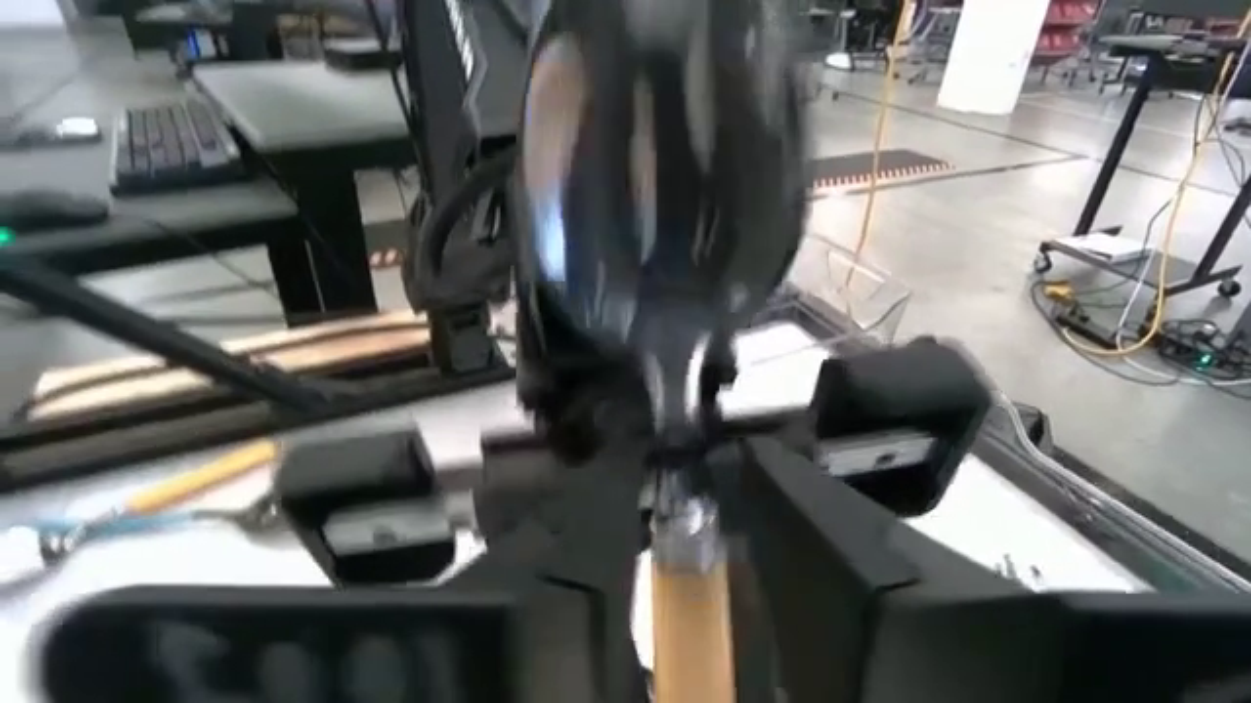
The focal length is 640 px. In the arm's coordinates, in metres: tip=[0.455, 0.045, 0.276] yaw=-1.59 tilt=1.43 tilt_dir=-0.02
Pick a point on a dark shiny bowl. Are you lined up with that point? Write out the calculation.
Dark shiny bowl: at (655, 196)
Spot straight below the gripper: (690, 509)
Error right in the picture ≈ -0.006 m
Error up in the picture ≈ 0.015 m
Picture right, in the arm's axes = (cos(yaw), sin(yaw)) = (cos(-1.59), sin(-1.59)) = (-0.019, -1.000)
Picture up, in the arm's axes = (-sin(yaw), cos(yaw)) = (1.000, -0.019)
Move = error right × picture right + error up × picture up = -0.006 × (-0.019, -1.000) + 0.015 × (1.000, -0.019) = (0.015, 0.006) m
Target = tip + move = (0.455, 0.045) + (0.015, 0.006) = (0.470, 0.051) m
Distance to move = √(0.015² + 0.006²) = 0.016 m
Lined up (within 0.02 m)? 0.016 < 0.02, so yes
